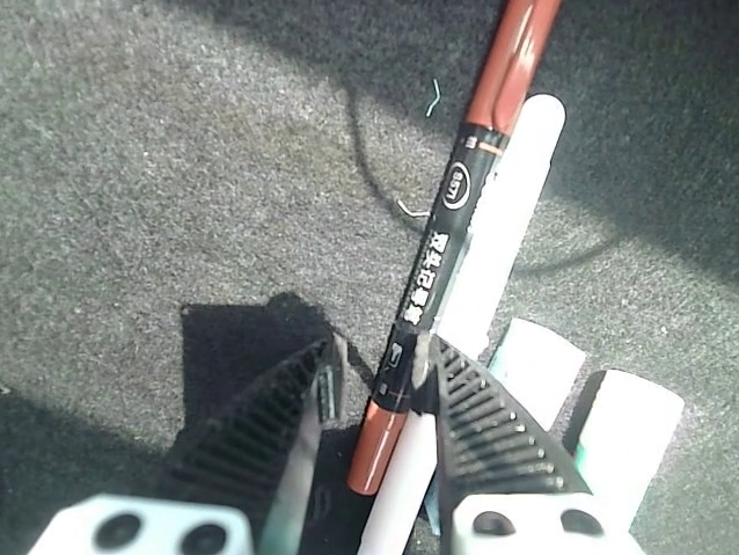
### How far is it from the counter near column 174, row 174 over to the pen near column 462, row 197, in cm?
7.3 cm.

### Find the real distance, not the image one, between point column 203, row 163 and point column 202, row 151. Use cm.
0.3 cm.

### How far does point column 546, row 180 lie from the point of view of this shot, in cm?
13.5 cm.

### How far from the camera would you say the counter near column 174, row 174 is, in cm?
13.1 cm.

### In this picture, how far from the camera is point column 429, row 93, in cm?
13.0 cm.

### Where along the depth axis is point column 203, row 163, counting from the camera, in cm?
13.1 cm.

